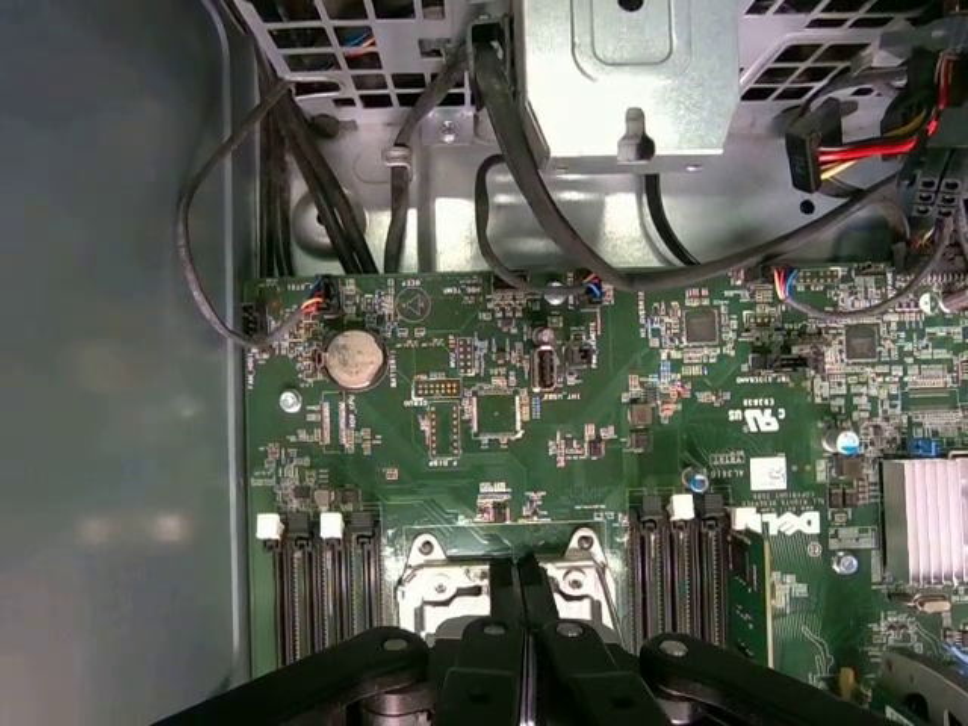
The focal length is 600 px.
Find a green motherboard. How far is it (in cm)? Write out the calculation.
Position in the image: (481, 415)
Edge pixels: (250, 486), (903, 486)
Apparent size = 903 − 250 = 653 px
Real size ≈ 22.7 cm
Depth = focal length × real size ÷ apparent size = 600 × 22.7 ÷ 653 = 20.9 cm
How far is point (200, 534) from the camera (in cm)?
18.0
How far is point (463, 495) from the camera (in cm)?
21.0
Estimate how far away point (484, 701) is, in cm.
8.6
